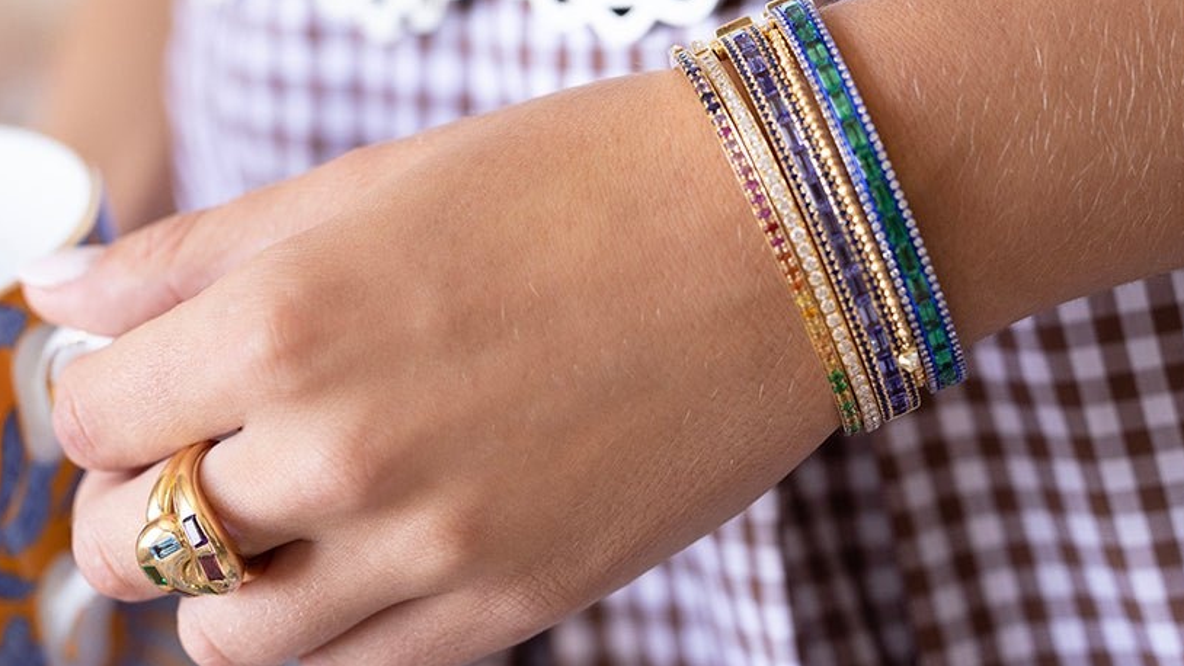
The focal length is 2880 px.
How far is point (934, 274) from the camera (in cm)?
39.7
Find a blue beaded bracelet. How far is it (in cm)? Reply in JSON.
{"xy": [824, 213], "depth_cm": 39.0}
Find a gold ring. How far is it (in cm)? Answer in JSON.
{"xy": [186, 535], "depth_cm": 39.5}
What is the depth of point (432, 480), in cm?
39.3
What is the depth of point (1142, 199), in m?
0.403
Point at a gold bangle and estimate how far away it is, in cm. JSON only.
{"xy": [797, 247], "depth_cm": 39.2}
